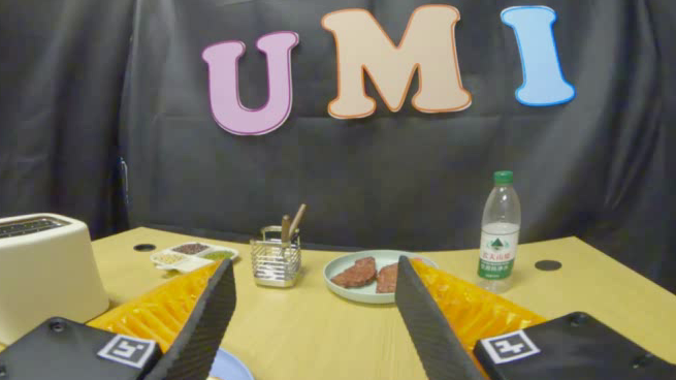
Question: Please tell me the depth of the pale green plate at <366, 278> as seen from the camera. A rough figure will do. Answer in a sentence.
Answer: Measured from the camera, the pale green plate at <366, 278> is 58 cm away.

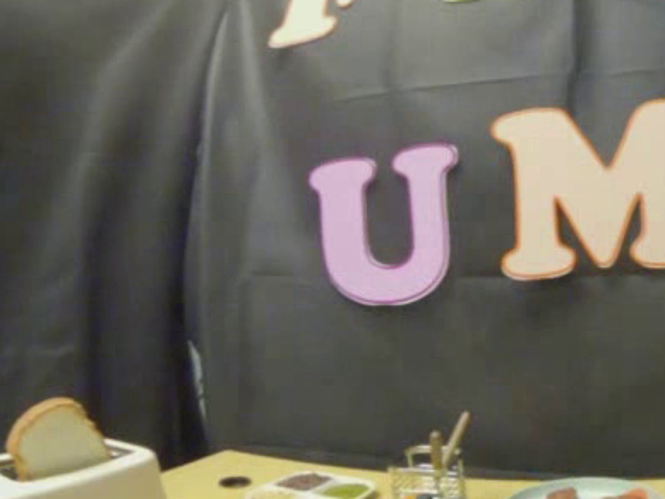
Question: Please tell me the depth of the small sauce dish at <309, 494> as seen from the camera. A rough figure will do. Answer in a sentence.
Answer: Measured from the camera, the small sauce dish at <309, 494> is 75 cm away.

